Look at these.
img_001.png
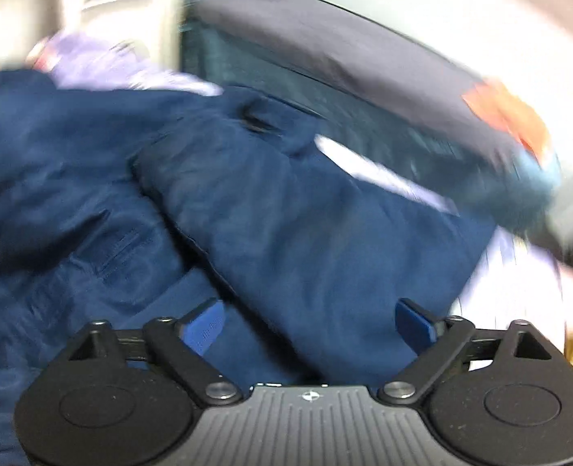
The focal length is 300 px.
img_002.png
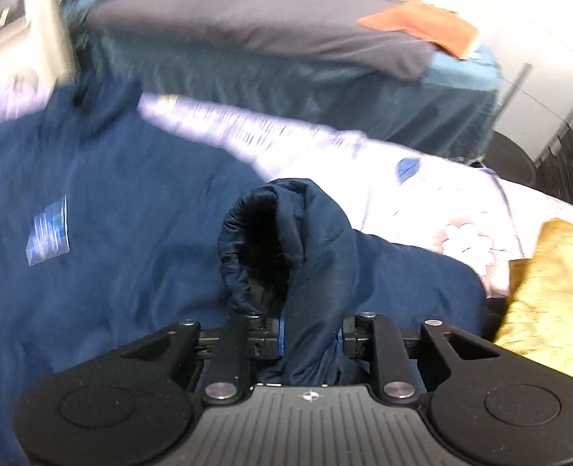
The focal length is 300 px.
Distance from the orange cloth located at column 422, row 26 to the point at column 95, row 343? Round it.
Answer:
0.79 m
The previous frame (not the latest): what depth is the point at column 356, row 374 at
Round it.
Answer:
0.22 m
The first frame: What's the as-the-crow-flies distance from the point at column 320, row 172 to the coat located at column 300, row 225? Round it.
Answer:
0.08 m
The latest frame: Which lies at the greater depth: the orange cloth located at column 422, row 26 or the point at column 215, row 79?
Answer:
the point at column 215, row 79
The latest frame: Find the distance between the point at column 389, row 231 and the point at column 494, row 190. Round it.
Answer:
0.19 m
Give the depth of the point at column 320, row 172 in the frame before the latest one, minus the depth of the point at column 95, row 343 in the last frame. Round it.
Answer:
0.17 m
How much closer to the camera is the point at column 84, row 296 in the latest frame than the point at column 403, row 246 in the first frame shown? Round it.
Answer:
0.11 m
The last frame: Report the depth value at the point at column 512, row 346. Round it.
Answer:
0.12 m
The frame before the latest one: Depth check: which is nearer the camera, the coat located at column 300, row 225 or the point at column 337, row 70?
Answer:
the coat located at column 300, row 225
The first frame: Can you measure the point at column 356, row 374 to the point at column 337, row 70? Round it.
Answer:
0.86 m
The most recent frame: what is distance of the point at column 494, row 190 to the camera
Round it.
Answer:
0.33 m
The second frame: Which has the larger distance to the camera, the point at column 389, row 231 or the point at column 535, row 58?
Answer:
the point at column 535, row 58
